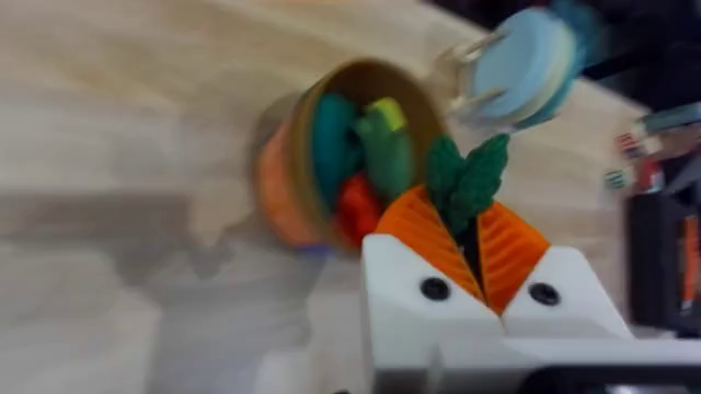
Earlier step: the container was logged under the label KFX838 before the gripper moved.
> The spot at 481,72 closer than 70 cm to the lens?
Yes
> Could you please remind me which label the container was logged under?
The container was logged under the label KFX838.
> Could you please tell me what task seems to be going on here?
Moving small objects into or out of a container
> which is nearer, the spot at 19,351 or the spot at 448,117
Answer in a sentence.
The spot at 19,351 is in front.
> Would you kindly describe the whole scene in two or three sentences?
The view looks down on a pale wooden surface, with a gripper in the foreground pinching a textured green object between its orange fingertips. Behind it is a blurry orange-brown container with green, red and yellow items inside, and a light blue object sits nearby. Dark and colourful clutter is visible along the right side.
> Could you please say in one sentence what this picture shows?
A gripper with white and orange fingers holds a small green object above a light wooden surface, near a round container of colourful items.
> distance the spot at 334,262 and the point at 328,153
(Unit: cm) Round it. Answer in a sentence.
The distance is about 12 cm.
